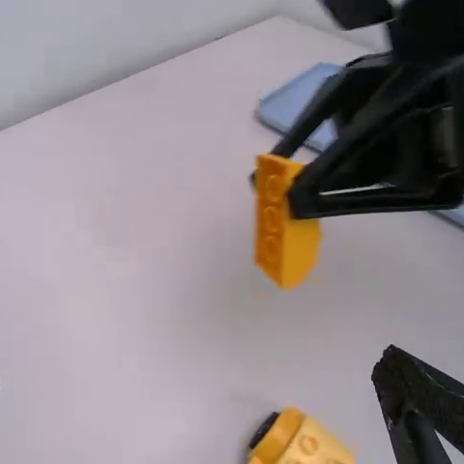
Query: How far is it, along the gripper's heading, from the fingertips to the yellow block at pixel column 287, row 241?
Result: 9.0 cm
Query: Compute the lateral displacement of the yellow block at pixel column 287, row 241 from the center of the fingertips.
Result: right by 5.2 cm
